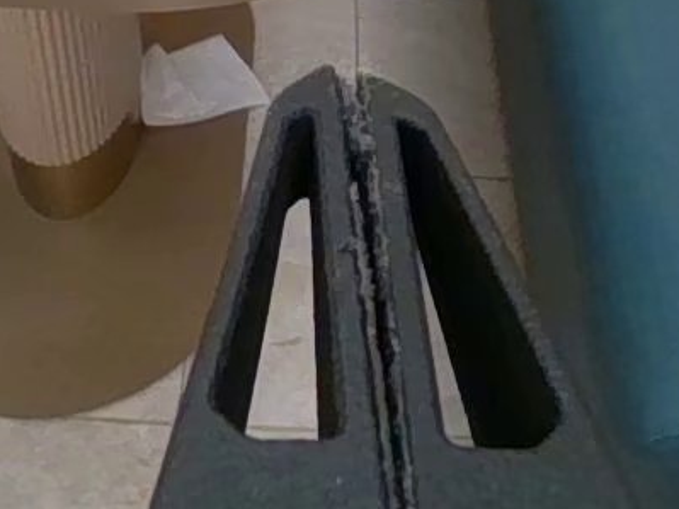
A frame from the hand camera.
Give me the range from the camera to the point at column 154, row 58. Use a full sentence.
Along the camera's viewing axis, the point at column 154, row 58 is 46.6 in out.
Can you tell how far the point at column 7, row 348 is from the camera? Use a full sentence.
The point at column 7, row 348 appears at a camera distance of 40.9 in.
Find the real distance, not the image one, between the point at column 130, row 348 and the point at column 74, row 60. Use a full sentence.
Measured in 3D, the distance from the point at column 130, row 348 to the point at column 74, row 60 is 10.9 in.
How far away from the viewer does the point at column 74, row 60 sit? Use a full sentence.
The camera is separated from the point at column 74, row 60 by 38.5 in.
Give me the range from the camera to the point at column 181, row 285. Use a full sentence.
The point at column 181, row 285 appears at a camera distance of 42.6 in.
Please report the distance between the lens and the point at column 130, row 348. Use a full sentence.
The point at column 130, row 348 sits 41.1 in from the camera.
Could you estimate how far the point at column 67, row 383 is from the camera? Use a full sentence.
The depth of the point at column 67, row 383 is 40.2 in.
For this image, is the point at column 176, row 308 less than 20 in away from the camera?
Nope
